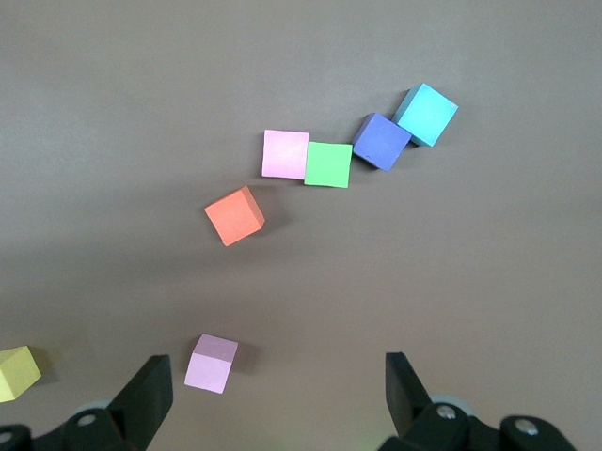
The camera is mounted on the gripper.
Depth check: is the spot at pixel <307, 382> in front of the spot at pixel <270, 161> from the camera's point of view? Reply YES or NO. NO.
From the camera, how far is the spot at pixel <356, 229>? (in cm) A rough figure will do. 57cm.
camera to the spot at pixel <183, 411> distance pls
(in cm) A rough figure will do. 66cm.
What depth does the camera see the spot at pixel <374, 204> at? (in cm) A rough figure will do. 56cm.
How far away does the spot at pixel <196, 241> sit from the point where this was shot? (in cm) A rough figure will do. 58cm.
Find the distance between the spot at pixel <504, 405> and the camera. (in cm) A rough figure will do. 65cm.
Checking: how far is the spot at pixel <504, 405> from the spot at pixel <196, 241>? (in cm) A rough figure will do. 61cm.
